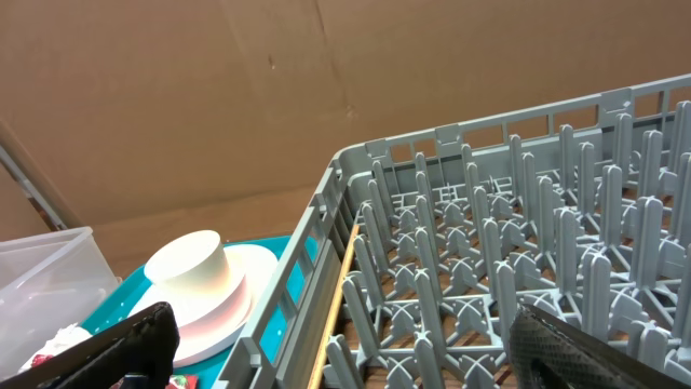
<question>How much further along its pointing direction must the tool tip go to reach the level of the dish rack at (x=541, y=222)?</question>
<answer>about 0.211 m</answer>
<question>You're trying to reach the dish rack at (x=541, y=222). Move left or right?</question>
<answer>right</answer>
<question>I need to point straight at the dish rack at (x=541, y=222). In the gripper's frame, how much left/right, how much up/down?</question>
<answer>0.182 m right / 0.087 m down</answer>
